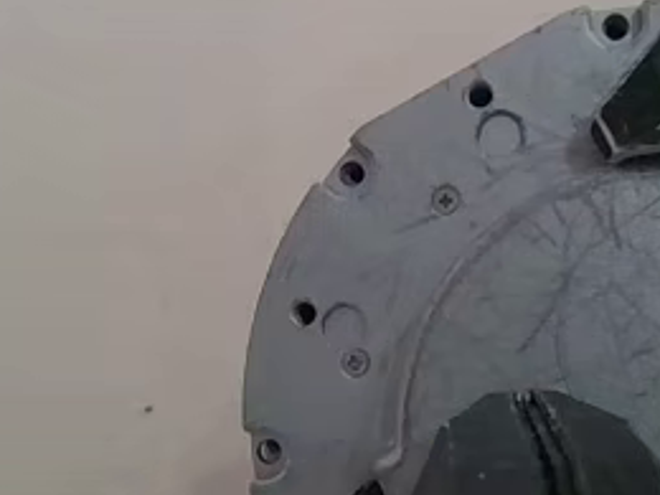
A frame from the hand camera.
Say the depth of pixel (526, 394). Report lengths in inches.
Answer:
3.8 inches.
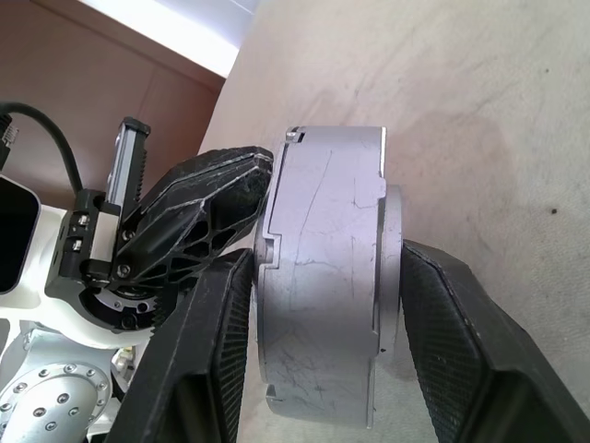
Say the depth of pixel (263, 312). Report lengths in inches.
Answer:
3.4 inches.
